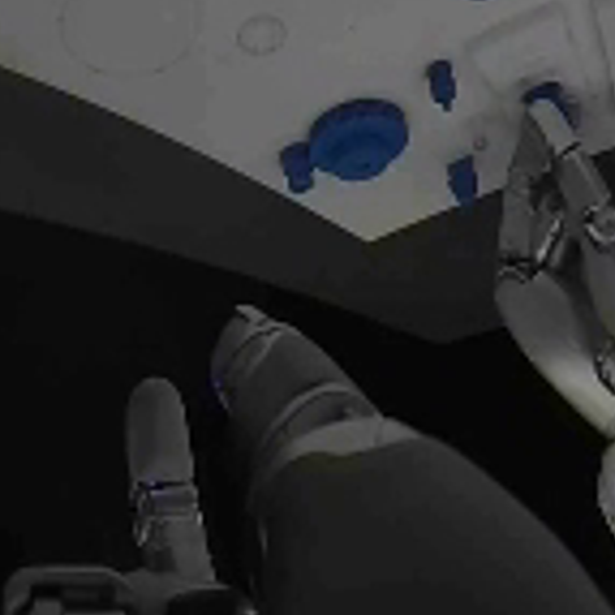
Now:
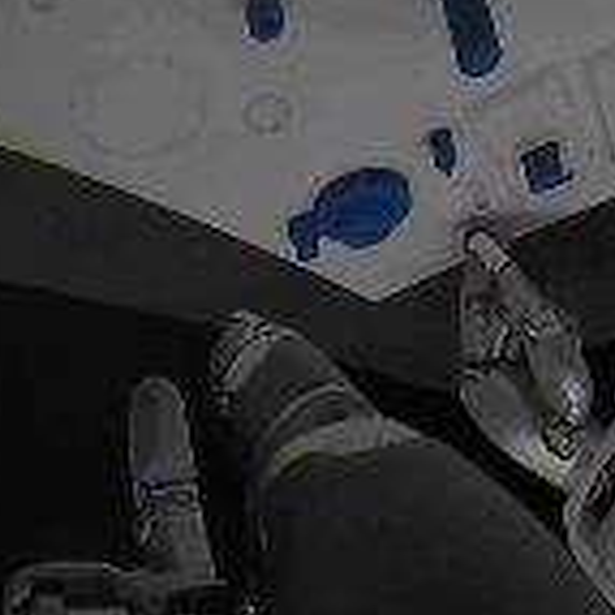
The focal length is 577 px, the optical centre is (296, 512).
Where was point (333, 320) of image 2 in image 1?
[326, 256]
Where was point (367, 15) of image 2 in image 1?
out of view
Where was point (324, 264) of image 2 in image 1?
[317, 198]
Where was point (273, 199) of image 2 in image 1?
[265, 127]
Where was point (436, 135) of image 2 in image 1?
[435, 66]
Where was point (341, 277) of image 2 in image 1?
[334, 213]
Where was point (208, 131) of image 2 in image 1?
[200, 51]
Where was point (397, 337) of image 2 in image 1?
[394, 275]
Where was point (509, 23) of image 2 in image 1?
out of view
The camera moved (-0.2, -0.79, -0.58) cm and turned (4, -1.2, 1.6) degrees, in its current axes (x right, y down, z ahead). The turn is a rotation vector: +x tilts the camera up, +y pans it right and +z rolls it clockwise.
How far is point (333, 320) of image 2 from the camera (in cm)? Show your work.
In image 1: (326, 256)
Lens distortion: too large to triangulate
Depth by eye ≈ 54.3 cm
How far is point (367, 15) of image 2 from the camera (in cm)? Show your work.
In image 1: out of view, so can't triangulate
Depth by eye ≈ 19.2 cm
